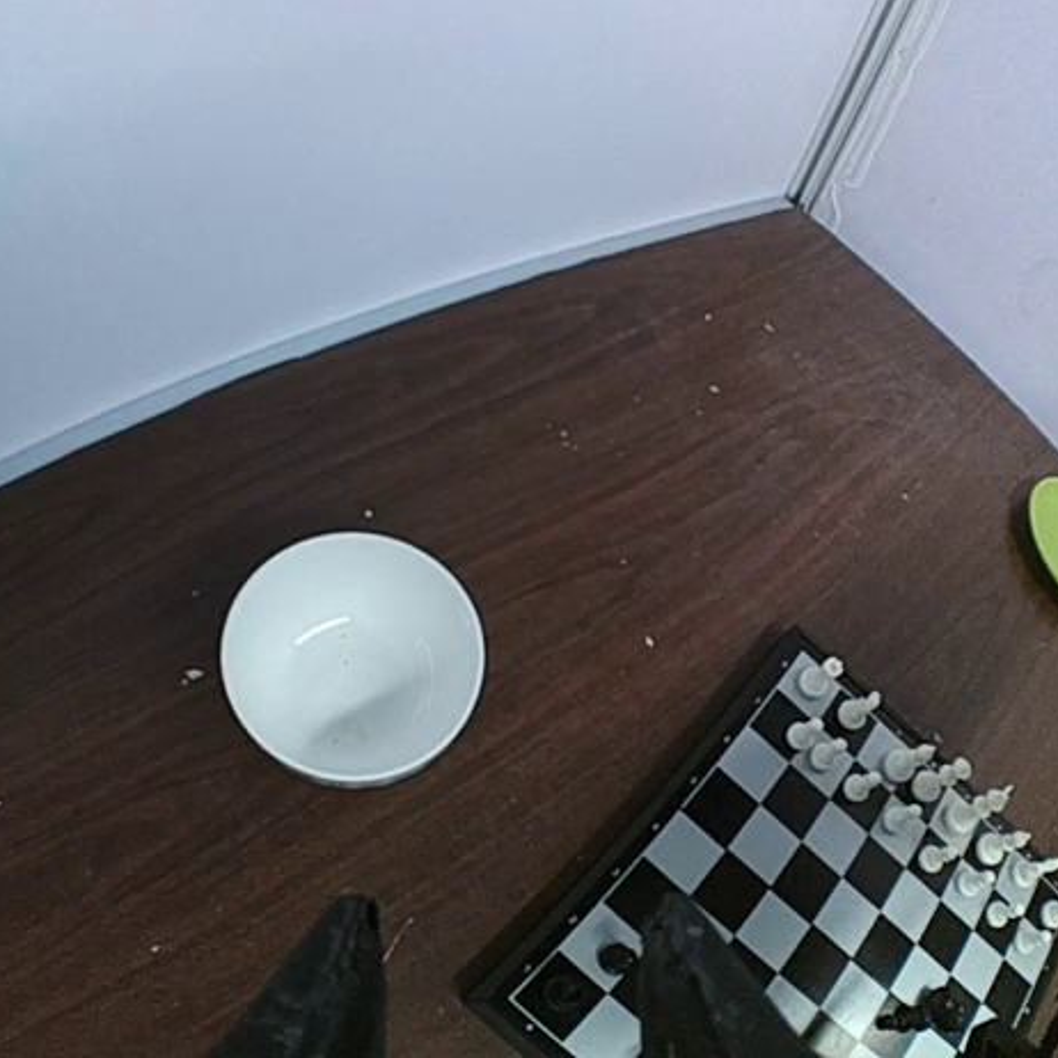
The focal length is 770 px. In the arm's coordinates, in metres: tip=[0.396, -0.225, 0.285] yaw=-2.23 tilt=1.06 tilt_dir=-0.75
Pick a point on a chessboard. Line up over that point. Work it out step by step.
Chessboard: pixel (823, 898)
Going straight down, the gripper lands at: (417, 989)
Error right in the picture ~ 0.207 m
Error up in the picture ~ 0.039 m
Picture right, in the arm's axes = (cos(yaw), sin(yaw)) = (cos(-2.23), sin(-2.23)) = (-0.612, -0.790)
Picture up, in the arm's axes = (-sin(yaw), cos(yaw)) = (0.790, -0.612)
Move = error right * picture right + error up * picture up = 0.207 * (-0.612, -0.790) + 0.039 * (0.790, -0.612) = (-0.096, -0.187) m
Goal = tip + move = (0.396, -0.225) + (-0.096, -0.187) = (0.300, -0.412) m
Length of the move = sqrt((-0.096)**2 + (-0.187)**2) = 0.210 m
Lined up already (within 0.02 m)? 0.210 >= 0.02, so no
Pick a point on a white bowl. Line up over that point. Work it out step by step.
White bowl: pixel (351, 640)
Going straight down, the gripper lands at: (417, 989)
Error right in the picture ~ -0.043 m
Error up in the picture ~ 0.164 m
Picture right, in the arm's axes = (cos(yaw), sin(yaw)) = (cos(-2.23), sin(-2.23)) = (-0.612, -0.790)
Picture up, in the arm's axes = (-sin(yaw), cos(yaw)) = (0.790, -0.612)
Move = error right * picture right + error up * picture up = -0.043 * (-0.612, -0.790) + 0.164 * (0.790, -0.612) = (0.156, -0.066) m
Goal = tip + move = (0.396, -0.225) + (0.156, -0.066) = (0.552, -0.291) m
Length of the move = sqrt(0.156**2 + (-0.066)**2) = 0.169 m
Lined up already (within 0.02 m)? 0.169 >= 0.02, so no
